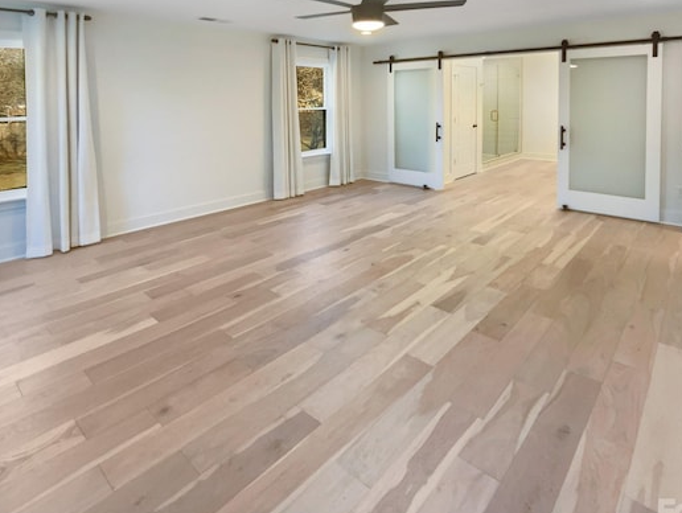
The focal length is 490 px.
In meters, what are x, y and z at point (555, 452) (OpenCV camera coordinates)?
(0.90, 0.82, 1.99)

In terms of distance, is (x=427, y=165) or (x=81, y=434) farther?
(x=427, y=165)

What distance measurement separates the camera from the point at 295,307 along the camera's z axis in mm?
3609

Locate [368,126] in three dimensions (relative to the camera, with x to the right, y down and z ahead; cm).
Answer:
(50, -232, 870)

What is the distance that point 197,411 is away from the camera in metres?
2.43

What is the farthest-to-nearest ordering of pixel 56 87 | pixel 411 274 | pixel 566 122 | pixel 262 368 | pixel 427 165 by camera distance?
pixel 427 165
pixel 566 122
pixel 56 87
pixel 411 274
pixel 262 368

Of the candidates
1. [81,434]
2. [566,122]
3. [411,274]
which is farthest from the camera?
[566,122]

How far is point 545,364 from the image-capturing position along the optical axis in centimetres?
267

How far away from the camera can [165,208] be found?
624 cm

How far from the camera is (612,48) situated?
5.53 metres

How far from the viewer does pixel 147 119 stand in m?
5.87

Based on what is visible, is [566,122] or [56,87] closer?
[56,87]

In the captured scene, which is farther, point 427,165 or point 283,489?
point 427,165

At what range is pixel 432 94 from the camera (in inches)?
303

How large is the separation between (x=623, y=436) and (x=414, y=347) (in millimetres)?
1205

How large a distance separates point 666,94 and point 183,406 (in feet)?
19.1

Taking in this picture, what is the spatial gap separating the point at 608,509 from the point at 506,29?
20.7 ft

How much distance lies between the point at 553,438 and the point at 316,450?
1033 millimetres

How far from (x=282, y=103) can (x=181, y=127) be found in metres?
1.55

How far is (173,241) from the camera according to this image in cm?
548

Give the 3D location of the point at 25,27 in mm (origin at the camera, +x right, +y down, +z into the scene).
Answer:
(-2951, -2156, 4800)

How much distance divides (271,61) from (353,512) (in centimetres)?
649

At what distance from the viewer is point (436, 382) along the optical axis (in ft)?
8.39
